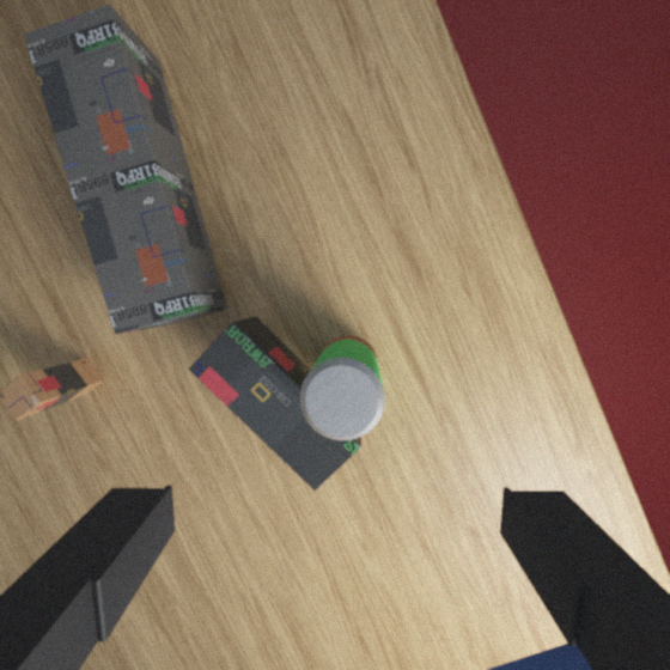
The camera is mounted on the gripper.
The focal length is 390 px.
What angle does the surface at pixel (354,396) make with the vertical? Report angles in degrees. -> 90
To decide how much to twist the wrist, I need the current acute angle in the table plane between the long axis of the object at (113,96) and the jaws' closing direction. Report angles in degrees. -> 76
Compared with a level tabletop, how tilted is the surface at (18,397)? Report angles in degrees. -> 0
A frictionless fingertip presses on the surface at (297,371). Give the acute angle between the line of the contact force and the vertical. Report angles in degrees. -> 90
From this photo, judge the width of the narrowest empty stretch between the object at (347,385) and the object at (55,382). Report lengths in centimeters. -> 22.0
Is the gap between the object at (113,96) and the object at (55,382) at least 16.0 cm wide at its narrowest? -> No.
